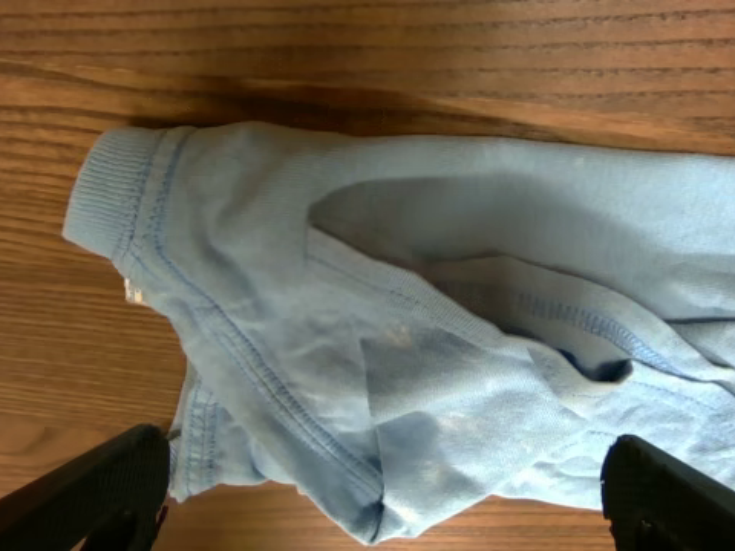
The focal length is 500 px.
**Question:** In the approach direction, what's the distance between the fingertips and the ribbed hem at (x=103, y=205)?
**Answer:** 0.072 m.

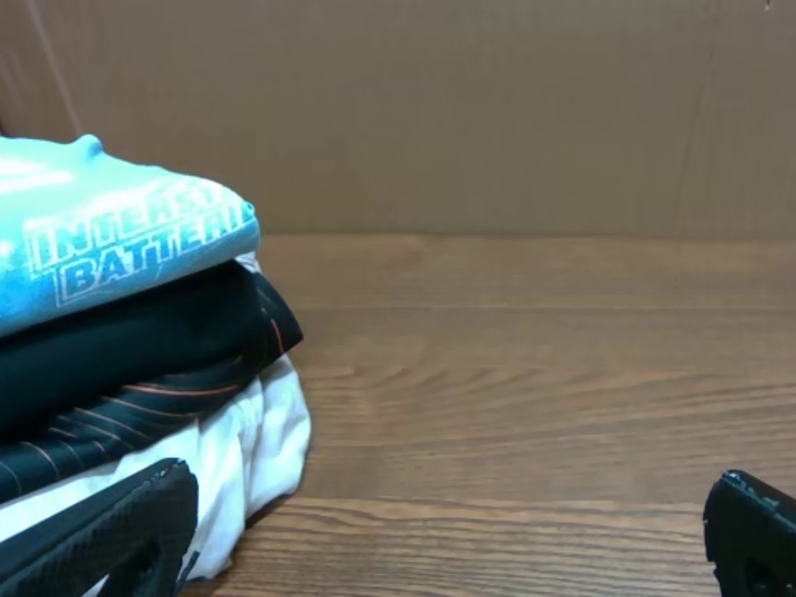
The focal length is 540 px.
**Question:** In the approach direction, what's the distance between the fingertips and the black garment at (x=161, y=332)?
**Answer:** 0.153 m.

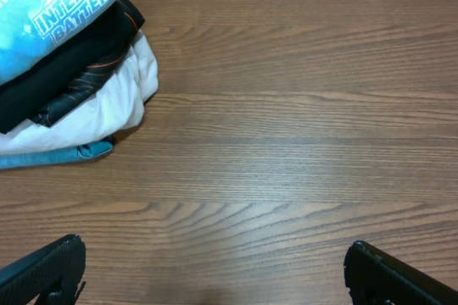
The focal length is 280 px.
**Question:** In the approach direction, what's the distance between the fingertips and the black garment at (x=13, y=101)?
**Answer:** 0.210 m.

